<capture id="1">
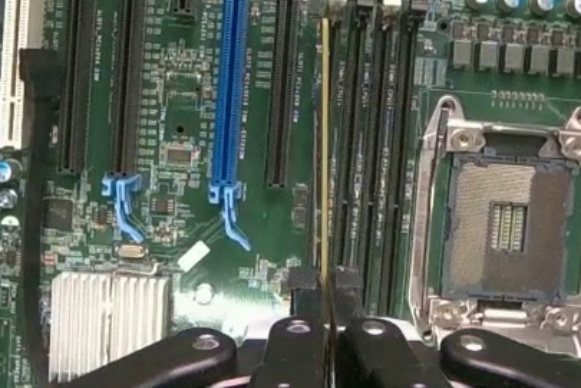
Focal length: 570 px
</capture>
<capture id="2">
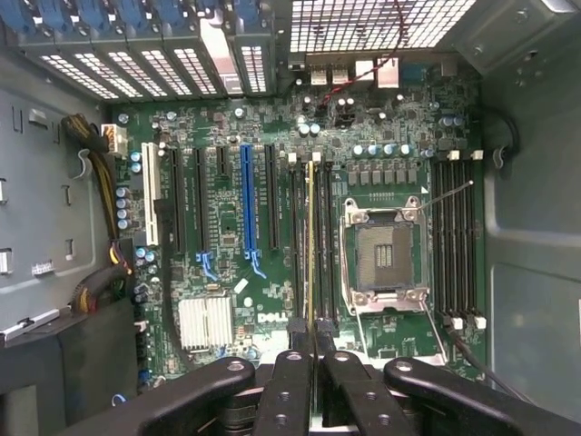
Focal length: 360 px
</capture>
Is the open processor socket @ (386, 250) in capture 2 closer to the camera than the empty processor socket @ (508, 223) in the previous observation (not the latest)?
No.

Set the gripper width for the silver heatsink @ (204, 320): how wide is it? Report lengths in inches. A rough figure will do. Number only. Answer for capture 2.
2

